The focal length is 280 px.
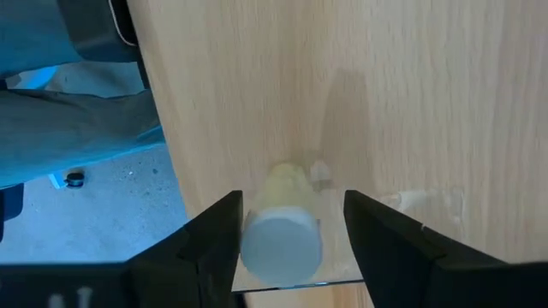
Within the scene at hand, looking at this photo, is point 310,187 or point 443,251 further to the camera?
point 310,187

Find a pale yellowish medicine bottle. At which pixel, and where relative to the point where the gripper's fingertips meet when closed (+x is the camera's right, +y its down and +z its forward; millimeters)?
(281,235), offset (-8, 6, -27)

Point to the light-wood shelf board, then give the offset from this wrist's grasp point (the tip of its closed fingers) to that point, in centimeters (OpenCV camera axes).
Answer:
(385, 103), offset (4.2, -4.2, 2.1)

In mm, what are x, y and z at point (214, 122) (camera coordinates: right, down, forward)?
(-30, -16, 141)

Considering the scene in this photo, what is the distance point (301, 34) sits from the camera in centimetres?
12.5

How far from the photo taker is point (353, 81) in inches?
5.09

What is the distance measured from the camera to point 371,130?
135mm

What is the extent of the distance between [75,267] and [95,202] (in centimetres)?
134.6

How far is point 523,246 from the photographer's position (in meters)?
0.144

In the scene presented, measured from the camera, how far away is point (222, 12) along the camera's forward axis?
0.126m

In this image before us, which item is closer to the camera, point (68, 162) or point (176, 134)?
point (176, 134)

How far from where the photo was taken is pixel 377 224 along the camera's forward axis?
0.082m

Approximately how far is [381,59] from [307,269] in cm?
9.6

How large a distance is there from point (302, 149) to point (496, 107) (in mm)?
91

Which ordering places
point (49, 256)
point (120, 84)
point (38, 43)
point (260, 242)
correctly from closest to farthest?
point (260, 242) < point (38, 43) < point (120, 84) < point (49, 256)

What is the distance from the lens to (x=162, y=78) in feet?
0.450

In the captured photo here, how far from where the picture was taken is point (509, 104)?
0.125 m

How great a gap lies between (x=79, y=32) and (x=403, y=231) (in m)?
0.154

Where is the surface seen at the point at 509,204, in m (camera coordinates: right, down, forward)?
(0.119, 0.026, 0.138)
